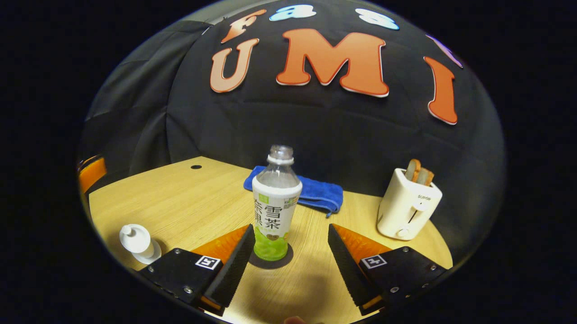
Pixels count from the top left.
The spot at pixel (219,199) and the spot at pixel (335,167) differ in depth, and the closer of them is the spot at pixel (219,199).
The z-distance from the camera to the spot at pixel (216,104) is 549 millimeters.
Judging by eye, the spot at pixel (348,222) is 332 millimeters from the camera.
